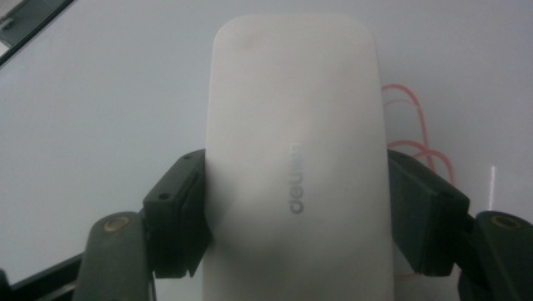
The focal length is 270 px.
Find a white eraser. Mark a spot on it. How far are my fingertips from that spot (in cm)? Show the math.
Where the fingertips would meet: pixel (289, 168), depth ≈ 11.4 cm
White eraser: pixel (298, 206), depth ≈ 8.7 cm
Ahead = object depth − fingertip depth = 8.7 − 11.4 = -2.7 cm
Right of the fingertips ≈ 0.1 cm
Down from the fingertips ≈ 1.0 cm
Straight-line distance = √(ahead² + right² + down²) = √((-2.7)² + 0.1² + 1.0²) = 2.9 cm
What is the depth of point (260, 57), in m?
0.10
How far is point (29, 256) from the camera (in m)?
0.12
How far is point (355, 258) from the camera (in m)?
0.09
